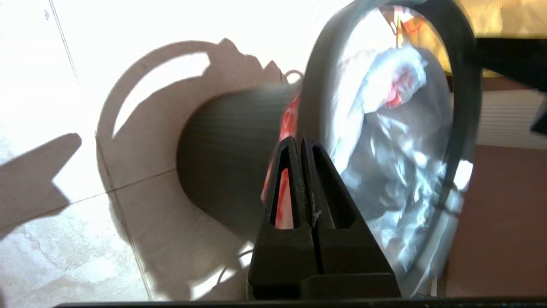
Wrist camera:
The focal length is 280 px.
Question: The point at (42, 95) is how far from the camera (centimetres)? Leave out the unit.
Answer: 28.9

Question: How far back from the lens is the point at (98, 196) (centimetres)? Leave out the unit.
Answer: 33.1

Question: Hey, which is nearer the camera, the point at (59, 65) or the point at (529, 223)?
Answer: point at (59, 65)

